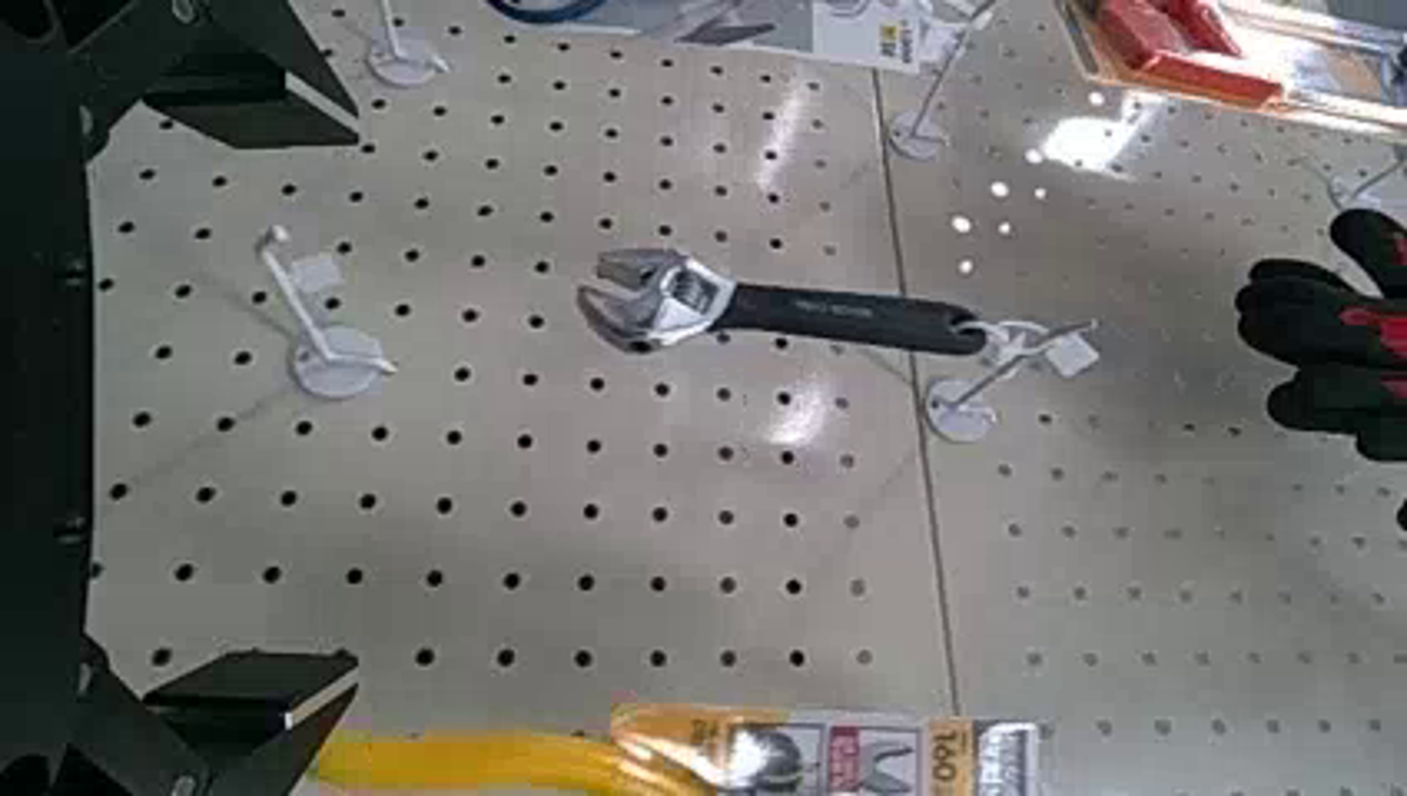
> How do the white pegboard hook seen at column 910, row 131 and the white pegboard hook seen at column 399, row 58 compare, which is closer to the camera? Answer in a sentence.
The white pegboard hook seen at column 399, row 58 is in front.
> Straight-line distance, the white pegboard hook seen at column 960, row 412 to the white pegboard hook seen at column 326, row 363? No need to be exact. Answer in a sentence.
I get 11 inches.
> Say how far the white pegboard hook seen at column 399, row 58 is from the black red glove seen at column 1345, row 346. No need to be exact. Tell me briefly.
Estimated: 18 inches.
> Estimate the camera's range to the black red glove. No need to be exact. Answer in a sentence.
The depth is 11 inches.
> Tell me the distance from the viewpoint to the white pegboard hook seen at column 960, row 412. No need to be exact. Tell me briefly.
14 inches, roughly.
